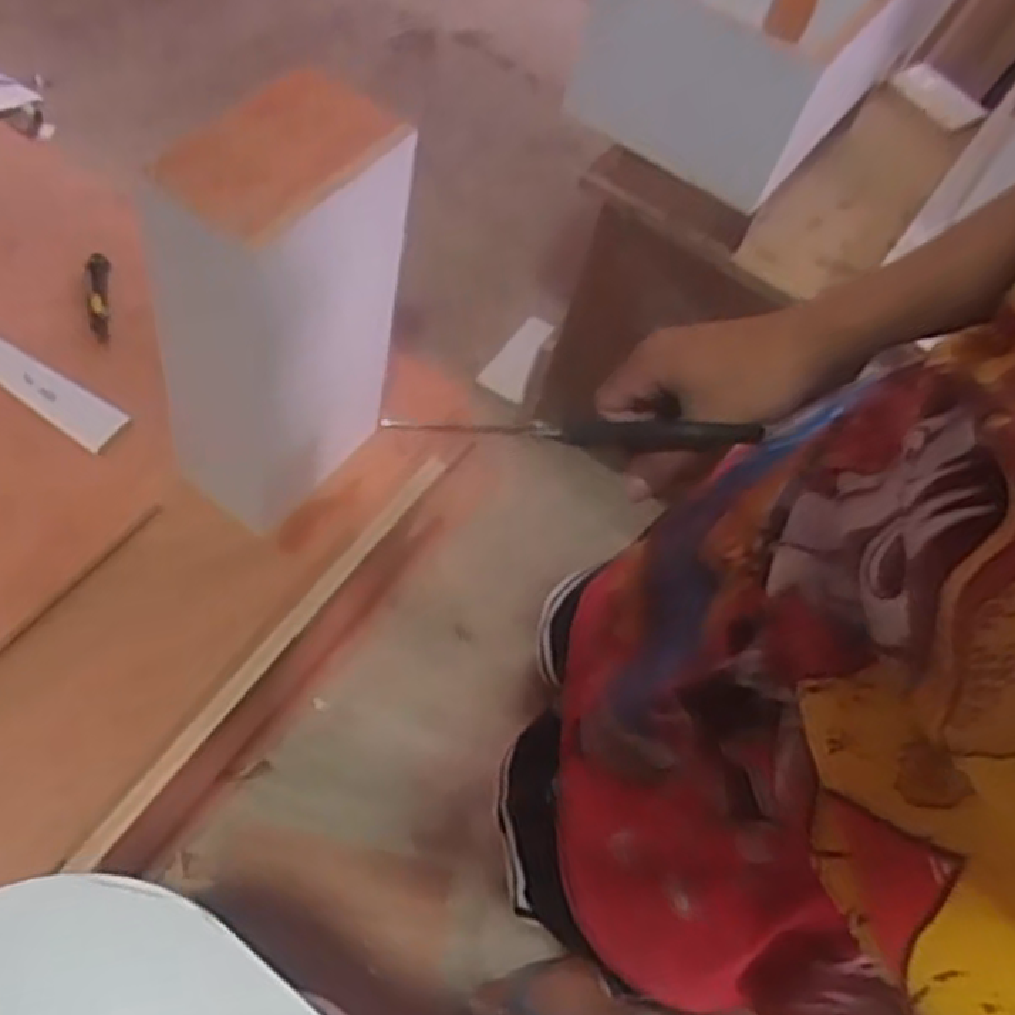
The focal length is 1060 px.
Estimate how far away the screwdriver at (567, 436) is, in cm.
61.5
